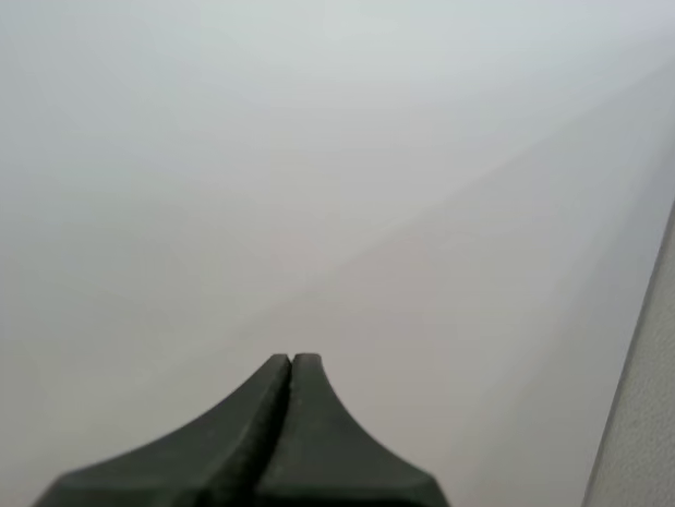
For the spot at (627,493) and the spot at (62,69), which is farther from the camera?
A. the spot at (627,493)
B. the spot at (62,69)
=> A
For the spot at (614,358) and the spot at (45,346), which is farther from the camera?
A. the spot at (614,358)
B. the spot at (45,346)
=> A
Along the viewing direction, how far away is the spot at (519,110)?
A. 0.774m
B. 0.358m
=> B
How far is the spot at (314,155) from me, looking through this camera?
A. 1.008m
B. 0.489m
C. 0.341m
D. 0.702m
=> C
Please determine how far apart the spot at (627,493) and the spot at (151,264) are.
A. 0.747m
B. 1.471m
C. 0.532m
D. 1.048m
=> C
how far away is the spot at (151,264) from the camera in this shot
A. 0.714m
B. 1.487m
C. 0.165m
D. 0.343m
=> D
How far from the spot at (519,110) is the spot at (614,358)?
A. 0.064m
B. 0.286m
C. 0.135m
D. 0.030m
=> B
